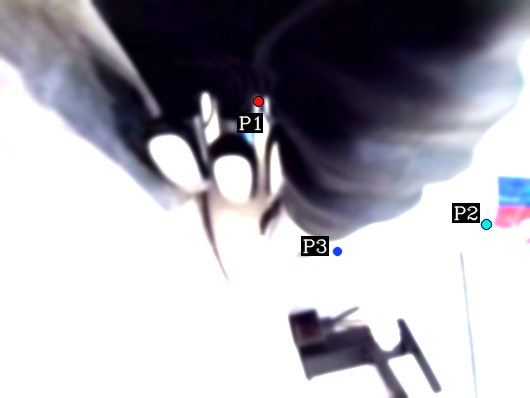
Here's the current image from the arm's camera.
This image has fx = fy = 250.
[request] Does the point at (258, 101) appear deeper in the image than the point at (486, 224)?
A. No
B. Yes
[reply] A. No
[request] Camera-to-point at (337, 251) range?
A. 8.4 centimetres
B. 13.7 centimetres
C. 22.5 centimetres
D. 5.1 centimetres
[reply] B. 13.7 centimetres
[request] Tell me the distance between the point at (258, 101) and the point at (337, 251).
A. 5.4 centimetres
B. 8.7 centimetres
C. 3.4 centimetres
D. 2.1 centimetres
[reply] B. 8.7 centimetres
